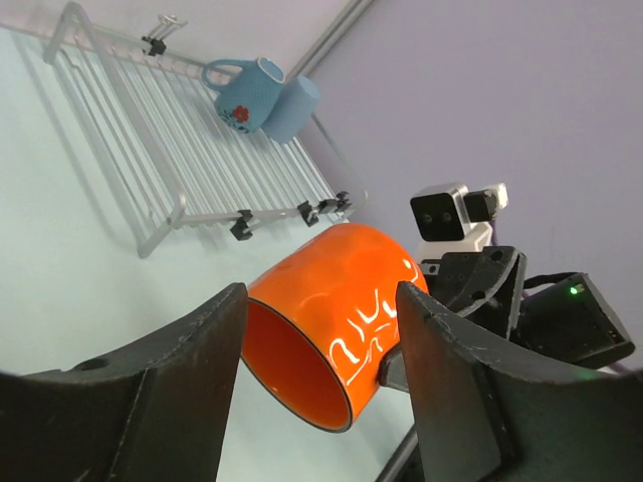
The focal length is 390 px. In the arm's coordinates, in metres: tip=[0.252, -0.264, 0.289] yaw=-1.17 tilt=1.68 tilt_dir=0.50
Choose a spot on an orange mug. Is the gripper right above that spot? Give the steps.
Orange mug: pixel (323, 315)
Going straight down, the gripper lands at: (70, 475)
Error right in the picture ~ 0.022 m
Error up in the picture ~ 0.013 m
Picture right, in the arm's axes = (cos(yaw), sin(yaw)) = (cos(-1.17), sin(-1.17)) = (0.390, -0.921)
Picture up, in the arm's axes = (-sin(yaw), cos(yaw)) = (0.921, 0.390)
Move = error right * picture right + error up * picture up = 0.022 * (0.390, -0.921) + 0.013 * (0.921, 0.390) = (0.021, -0.015) m
Target = tip + move = (0.252, -0.264) + (0.021, -0.015) = (0.273, -0.279) m
Length of the move = sqrt(0.021**2 + (-0.015)**2) = 0.026 m
Lined up (within 0.02 m)? 0.026 >= 0.02, so no
